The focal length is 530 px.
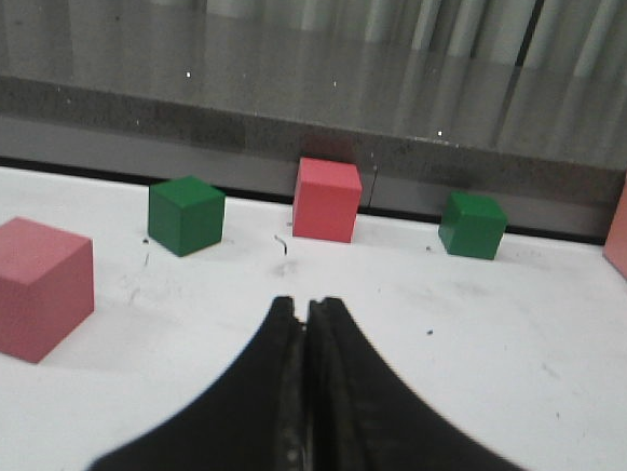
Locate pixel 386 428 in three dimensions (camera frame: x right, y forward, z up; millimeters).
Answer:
(10, 71, -25)

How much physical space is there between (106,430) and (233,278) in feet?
0.56

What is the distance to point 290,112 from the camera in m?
0.56

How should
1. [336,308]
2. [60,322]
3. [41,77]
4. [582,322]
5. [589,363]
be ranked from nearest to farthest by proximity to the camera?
[336,308] → [60,322] → [589,363] → [582,322] → [41,77]

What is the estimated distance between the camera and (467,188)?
582mm

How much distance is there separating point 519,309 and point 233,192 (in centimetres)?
31.5

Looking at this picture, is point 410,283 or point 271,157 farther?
point 271,157

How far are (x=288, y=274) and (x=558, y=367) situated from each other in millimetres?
227

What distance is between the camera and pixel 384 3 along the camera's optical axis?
106.3 centimetres

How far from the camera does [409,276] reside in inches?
19.64

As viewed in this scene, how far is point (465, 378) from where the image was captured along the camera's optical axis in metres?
0.39

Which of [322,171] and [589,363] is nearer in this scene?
[589,363]

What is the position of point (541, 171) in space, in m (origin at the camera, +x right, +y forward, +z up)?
(0.245, 0.571, 0.069)

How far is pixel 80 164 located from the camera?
56.7 cm

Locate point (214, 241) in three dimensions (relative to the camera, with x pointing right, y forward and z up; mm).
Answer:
(-91, 486, -5)

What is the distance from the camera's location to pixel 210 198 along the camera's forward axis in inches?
18.15

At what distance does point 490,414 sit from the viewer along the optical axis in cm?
36.0

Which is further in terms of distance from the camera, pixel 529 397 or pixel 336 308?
pixel 529 397

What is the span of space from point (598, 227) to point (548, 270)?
0.12m

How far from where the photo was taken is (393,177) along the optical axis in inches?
22.64

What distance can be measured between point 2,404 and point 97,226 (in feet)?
0.68

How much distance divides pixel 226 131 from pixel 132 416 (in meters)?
0.32

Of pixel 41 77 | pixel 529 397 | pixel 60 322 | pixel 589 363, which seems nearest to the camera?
pixel 60 322
